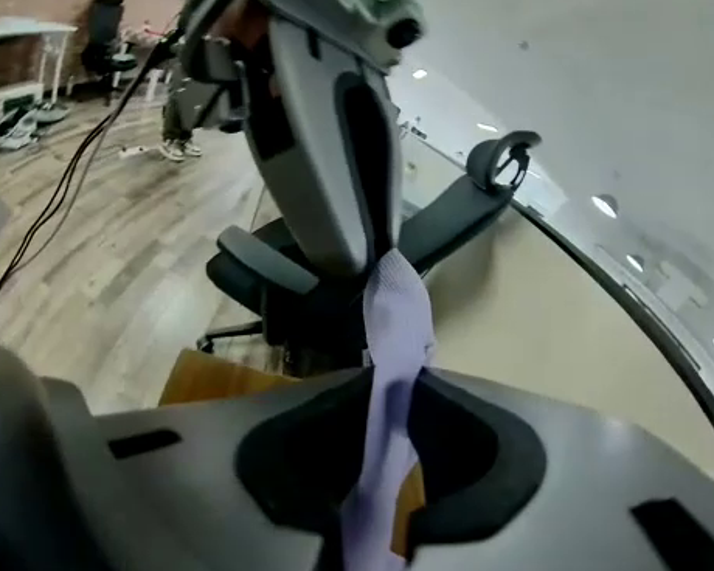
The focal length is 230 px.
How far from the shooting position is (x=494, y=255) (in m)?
0.632

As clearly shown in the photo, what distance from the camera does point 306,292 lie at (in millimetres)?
486

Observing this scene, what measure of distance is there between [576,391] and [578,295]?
202 mm

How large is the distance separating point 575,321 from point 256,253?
0.687 m

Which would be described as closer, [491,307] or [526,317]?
[526,317]

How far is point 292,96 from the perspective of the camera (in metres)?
0.061

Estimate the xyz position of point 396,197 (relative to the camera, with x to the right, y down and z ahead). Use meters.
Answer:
(0.020, -0.046, 0.116)

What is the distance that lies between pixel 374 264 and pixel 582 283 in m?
0.537

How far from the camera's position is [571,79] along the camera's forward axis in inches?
62.45

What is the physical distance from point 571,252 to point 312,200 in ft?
2.007

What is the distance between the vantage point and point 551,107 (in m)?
2.212

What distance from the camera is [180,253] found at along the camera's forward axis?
1.130m

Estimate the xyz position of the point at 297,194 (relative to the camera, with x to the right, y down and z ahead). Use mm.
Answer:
(-22, -32, 81)

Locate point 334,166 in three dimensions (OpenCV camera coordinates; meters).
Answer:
(-0.009, -0.043, 0.079)

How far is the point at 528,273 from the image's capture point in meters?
0.503

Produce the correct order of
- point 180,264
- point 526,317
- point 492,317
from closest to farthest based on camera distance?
point 526,317, point 492,317, point 180,264

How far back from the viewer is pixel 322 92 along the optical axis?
7.0cm

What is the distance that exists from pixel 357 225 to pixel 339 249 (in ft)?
0.039

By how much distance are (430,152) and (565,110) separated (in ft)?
10.688

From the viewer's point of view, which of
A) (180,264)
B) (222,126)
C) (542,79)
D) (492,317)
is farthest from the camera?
(542,79)

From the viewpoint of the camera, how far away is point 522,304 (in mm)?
496

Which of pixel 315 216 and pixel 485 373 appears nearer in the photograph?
pixel 315 216

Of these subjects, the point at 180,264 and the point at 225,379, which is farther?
the point at 180,264
